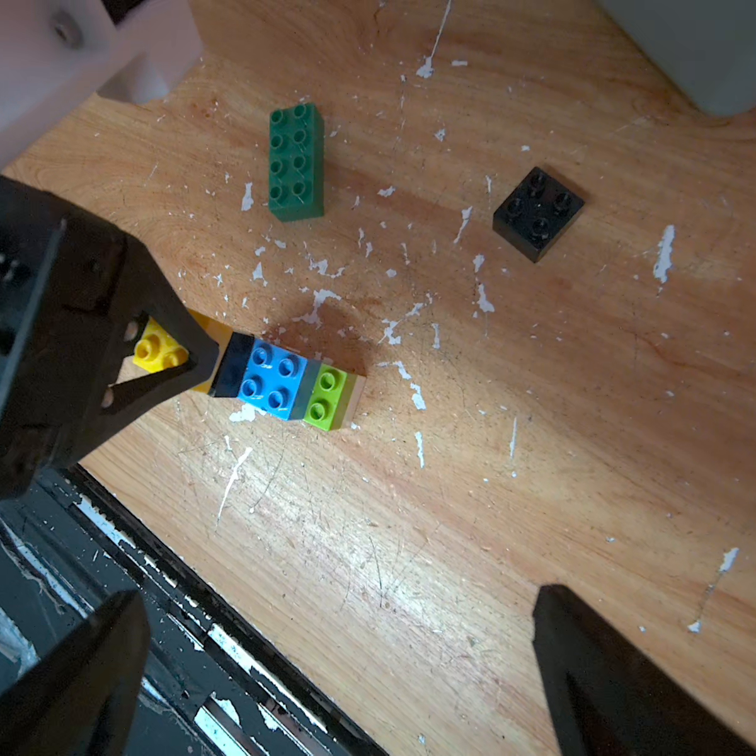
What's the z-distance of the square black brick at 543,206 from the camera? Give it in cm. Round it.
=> Approx. 22 cm.
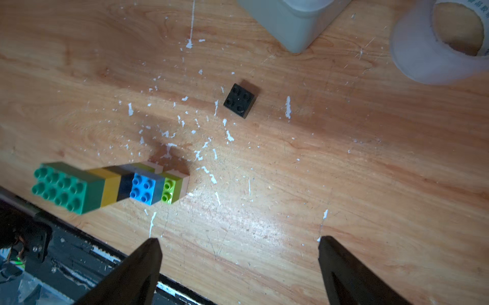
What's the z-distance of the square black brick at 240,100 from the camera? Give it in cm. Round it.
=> Approx. 23 cm.
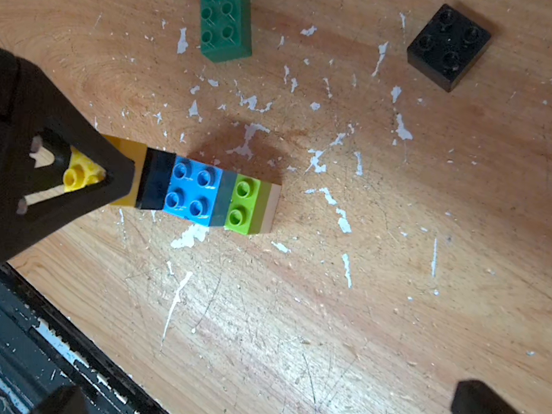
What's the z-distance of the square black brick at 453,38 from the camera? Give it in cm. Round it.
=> Approx. 22 cm.
